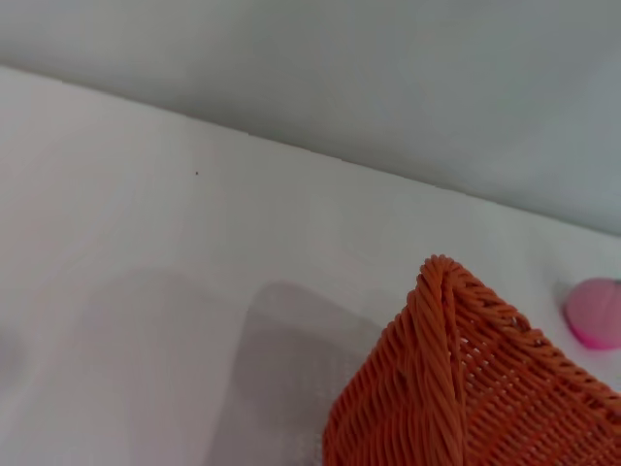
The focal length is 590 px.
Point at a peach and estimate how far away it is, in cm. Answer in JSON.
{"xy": [594, 312], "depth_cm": 45.0}
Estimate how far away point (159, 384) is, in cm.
28.7
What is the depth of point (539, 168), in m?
0.52
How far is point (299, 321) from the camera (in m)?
0.35
